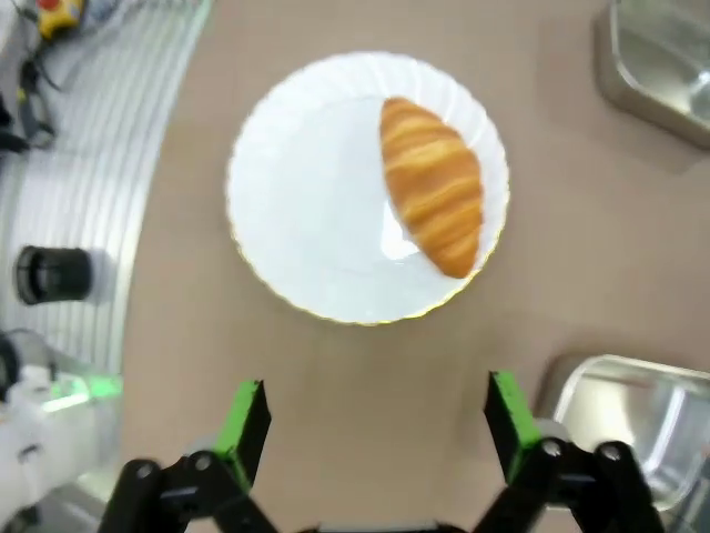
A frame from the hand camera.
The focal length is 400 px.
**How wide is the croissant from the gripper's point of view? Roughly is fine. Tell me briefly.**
Somewhere near 6 centimetres.

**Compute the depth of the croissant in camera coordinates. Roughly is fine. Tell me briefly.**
I'd say 26 centimetres.

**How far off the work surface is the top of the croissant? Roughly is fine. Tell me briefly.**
Its top is 5 centimetres up.

